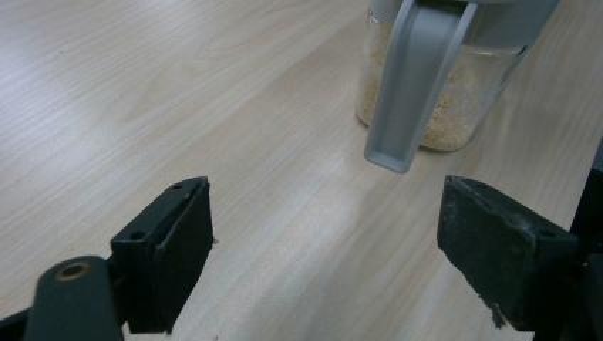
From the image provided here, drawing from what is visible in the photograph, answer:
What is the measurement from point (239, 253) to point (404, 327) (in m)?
0.079

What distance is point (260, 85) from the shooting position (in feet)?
0.717

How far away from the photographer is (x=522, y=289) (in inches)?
2.49

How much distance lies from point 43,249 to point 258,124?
129 mm

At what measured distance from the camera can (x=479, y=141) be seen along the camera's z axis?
184mm

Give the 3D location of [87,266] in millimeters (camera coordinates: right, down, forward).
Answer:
(-44, 20, 63)

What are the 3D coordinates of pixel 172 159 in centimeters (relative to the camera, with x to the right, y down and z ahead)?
(-7.6, -0.7, 18.2)

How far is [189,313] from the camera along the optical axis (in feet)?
0.435

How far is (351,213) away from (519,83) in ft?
0.526

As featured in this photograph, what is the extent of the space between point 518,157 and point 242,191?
0.519ft

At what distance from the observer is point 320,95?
0.211 m

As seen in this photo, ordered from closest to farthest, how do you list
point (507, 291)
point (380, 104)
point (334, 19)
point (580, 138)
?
1. point (507, 291)
2. point (380, 104)
3. point (580, 138)
4. point (334, 19)

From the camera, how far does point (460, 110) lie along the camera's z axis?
0.500 feet

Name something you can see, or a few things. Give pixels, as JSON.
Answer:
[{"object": "jar", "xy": [440, 107]}]

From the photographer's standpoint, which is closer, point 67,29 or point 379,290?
point 379,290

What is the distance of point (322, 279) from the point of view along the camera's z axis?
14.0 centimetres

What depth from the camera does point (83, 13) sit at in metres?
0.288
